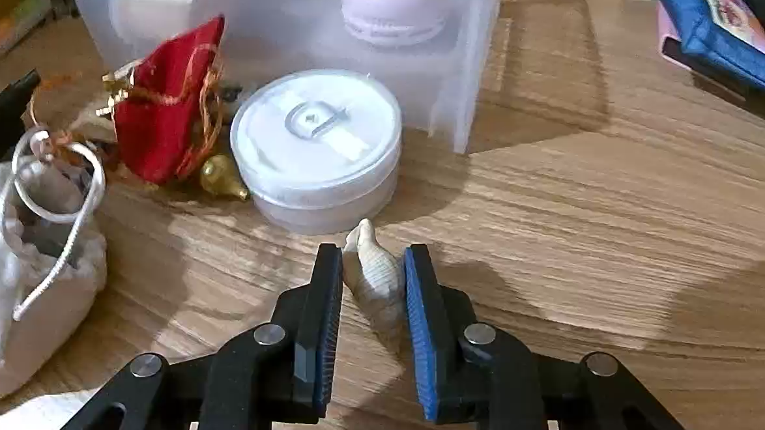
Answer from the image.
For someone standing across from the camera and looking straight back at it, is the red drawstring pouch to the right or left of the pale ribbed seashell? right
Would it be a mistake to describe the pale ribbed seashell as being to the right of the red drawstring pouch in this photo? no
